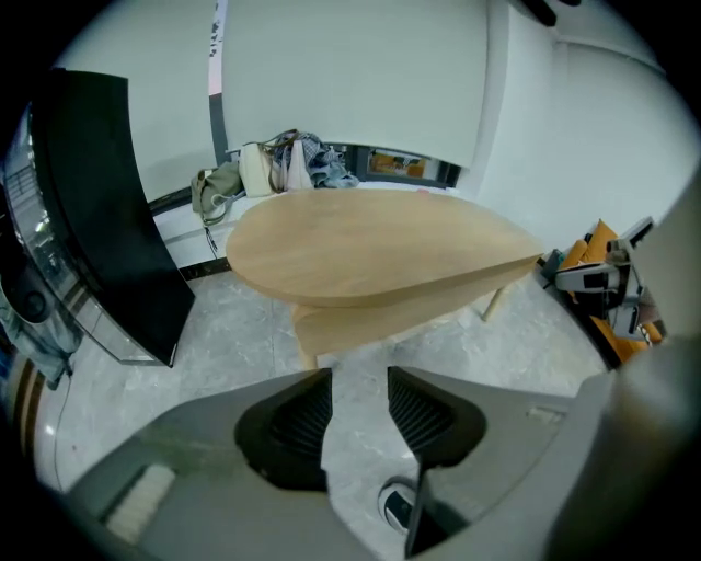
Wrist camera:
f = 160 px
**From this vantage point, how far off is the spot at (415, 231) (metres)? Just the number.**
0.28

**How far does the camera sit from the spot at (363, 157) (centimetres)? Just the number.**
87

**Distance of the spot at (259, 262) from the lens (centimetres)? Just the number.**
19

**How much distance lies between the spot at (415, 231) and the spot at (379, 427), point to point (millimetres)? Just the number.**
528

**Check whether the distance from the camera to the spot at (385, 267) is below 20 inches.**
yes

